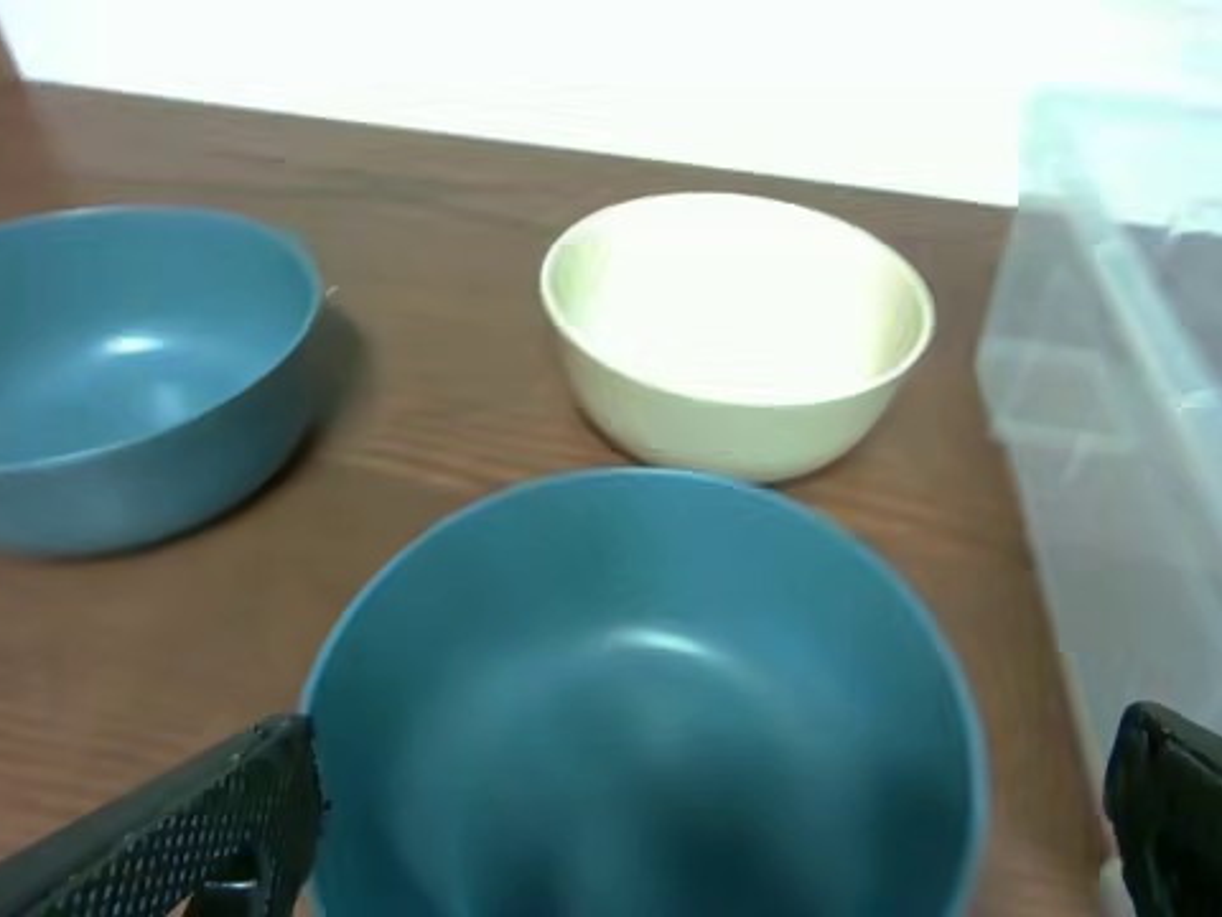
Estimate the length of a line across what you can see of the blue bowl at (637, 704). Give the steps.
Actual span: about 16.5 cm
Edge pixels: (306, 692), (966, 692)
Apparent span = 966 - 306 = 660 px
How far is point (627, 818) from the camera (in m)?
0.244
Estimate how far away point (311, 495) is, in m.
0.330
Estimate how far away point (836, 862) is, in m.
0.232
